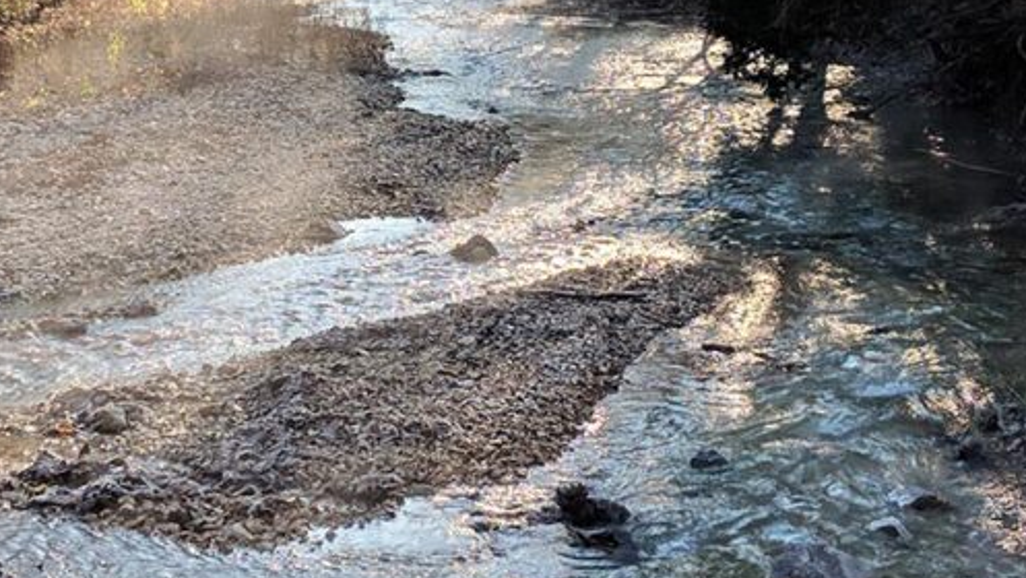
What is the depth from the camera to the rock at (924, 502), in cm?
709.8
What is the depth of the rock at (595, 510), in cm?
689.8
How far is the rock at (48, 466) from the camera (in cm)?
722.9
